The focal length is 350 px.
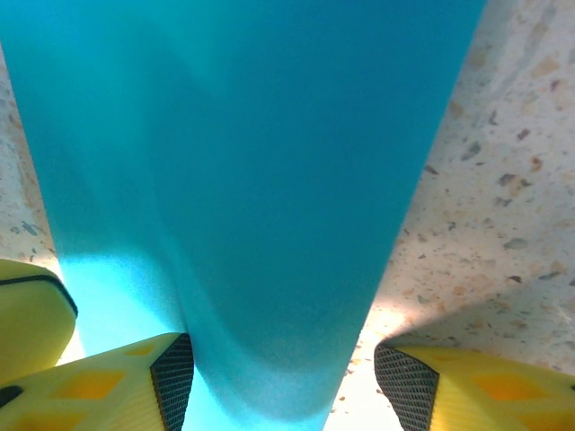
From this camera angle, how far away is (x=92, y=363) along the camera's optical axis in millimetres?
72

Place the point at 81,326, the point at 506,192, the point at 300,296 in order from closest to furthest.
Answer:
the point at 506,192 → the point at 300,296 → the point at 81,326

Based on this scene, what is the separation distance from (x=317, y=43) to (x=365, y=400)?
0.091 metres

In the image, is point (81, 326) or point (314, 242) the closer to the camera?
point (314, 242)

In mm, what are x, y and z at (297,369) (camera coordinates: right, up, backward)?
(3, -43, -100)

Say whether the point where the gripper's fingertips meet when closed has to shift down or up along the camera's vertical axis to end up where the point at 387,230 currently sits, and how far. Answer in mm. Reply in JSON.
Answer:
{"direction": "up", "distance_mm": 32}

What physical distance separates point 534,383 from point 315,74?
0.068 meters

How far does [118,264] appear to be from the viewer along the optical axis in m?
0.099

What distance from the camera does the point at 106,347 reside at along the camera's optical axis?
0.120 meters

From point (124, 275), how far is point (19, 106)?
0.049 meters

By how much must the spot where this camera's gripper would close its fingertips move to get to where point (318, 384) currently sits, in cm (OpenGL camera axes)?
(0.7, -1.3, -0.8)

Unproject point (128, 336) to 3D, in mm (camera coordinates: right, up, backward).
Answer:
(-52, -38, -114)

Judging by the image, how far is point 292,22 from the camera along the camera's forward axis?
5.8 centimetres

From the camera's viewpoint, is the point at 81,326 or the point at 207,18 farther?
the point at 81,326

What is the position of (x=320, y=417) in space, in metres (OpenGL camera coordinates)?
(0.010, -0.061, -0.108)

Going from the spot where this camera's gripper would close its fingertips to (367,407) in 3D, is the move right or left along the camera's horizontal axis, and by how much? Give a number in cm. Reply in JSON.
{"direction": "right", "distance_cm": 2.1}

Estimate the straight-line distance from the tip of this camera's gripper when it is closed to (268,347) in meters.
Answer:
0.009

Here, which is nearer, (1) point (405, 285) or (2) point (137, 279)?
(1) point (405, 285)

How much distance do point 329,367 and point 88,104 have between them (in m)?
0.088

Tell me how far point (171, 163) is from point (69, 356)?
0.324ft

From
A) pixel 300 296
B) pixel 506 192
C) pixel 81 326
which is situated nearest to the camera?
pixel 506 192

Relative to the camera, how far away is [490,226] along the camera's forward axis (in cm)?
6.5

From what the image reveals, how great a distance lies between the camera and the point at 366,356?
9.0cm

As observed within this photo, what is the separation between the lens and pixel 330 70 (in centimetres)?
6.1

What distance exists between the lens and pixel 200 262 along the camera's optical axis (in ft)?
0.297

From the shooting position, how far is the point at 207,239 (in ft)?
0.282

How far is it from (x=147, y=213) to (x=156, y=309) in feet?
0.108
